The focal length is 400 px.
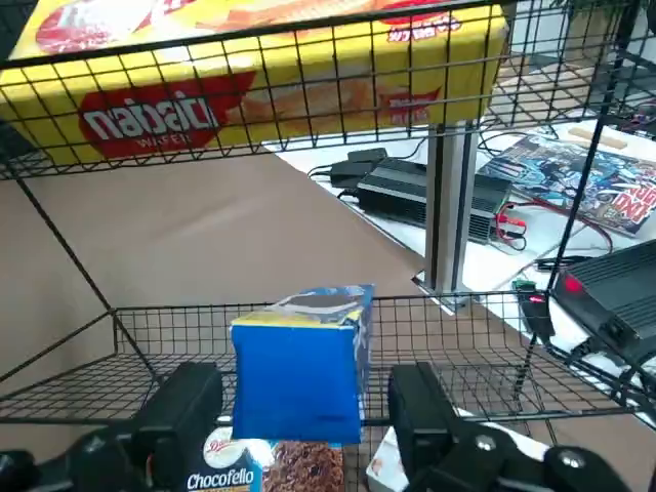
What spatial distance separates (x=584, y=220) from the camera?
65.1 centimetres

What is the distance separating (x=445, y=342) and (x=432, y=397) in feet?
1.330

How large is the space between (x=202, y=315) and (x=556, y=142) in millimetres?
779

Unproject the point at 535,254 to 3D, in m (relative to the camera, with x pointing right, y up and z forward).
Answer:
(0.316, -0.007, 0.609)

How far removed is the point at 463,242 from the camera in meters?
0.508

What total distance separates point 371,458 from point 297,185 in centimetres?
58.8

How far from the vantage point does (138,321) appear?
59.7cm

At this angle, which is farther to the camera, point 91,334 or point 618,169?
point 618,169

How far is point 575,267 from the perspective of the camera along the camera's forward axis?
1.668 ft

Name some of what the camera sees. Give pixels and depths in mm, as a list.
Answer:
- yellow-and-red box (255, 72): 143 mm

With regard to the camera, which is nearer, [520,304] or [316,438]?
[316,438]

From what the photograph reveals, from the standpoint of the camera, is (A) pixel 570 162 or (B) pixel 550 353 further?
(A) pixel 570 162

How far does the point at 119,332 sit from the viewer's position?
58.1 cm

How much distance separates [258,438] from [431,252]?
397 millimetres

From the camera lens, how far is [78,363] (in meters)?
0.550

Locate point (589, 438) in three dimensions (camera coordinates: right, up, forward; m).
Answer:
(0.256, -0.186, 0.389)

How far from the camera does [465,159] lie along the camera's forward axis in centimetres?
43.1

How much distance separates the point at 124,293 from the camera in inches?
25.64
